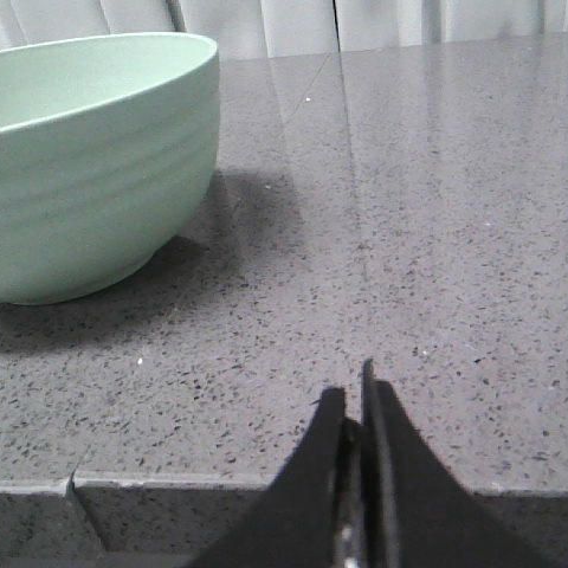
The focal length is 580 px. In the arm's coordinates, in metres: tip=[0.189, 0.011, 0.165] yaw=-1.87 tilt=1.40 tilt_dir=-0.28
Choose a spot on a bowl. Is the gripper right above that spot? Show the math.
Bowl: at (95, 129)
Spot straight below the gripper: below the image
Offset right in the image ≈ -0.089 m
Offset up in the image ≈ 0.121 m
Image right, in the arm's axes = (cos(yaw), sin(yaw)) = (cos(-1.87), sin(-1.87)) = (-0.295, -0.956)
Image up, in the arm's axes = (-sin(yaw), cos(yaw)) = (0.956, -0.295)
Move = offset right * image right + offset up * image up = -0.089 * (-0.295, -0.956) + 0.121 * (0.956, -0.295) = (0.142, 0.049) m
New position = tip + move = (0.189, 0.011) + (0.142, 0.049) = (0.331, 0.060) m
Length of the move = sqrt(0.142^2 + 0.049^2) = 0.150 m
Lined up (within 0.02 m)? 0.150 >= 0.02, so no
